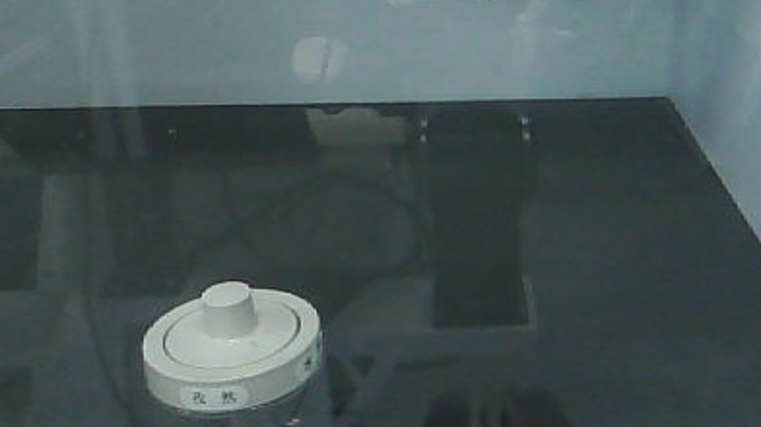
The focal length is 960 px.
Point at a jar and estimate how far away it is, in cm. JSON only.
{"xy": [230, 350], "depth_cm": 43.7}
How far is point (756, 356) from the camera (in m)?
0.501
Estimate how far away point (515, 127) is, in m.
0.864
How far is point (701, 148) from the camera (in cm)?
82.2
